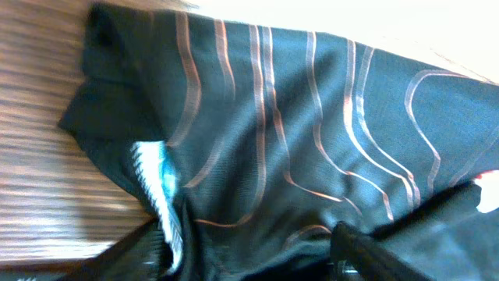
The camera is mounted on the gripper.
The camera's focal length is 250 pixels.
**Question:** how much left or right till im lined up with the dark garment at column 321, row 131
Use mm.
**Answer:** 26 mm right

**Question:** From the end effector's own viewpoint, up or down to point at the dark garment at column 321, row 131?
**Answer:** up

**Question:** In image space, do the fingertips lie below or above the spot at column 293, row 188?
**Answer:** below

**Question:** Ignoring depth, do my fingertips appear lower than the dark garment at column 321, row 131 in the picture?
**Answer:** yes

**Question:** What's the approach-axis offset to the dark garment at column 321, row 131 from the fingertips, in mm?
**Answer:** 10 mm

